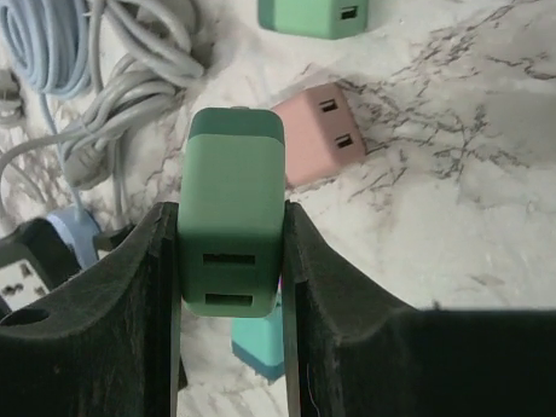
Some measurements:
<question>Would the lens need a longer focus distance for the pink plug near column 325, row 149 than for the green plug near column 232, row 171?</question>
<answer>yes</answer>
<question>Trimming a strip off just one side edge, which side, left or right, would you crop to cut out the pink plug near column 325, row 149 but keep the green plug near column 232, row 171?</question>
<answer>right</answer>
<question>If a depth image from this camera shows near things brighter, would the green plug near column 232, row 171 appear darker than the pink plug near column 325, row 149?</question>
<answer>no</answer>
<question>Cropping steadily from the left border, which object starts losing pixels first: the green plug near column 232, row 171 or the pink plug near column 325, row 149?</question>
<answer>the green plug</answer>
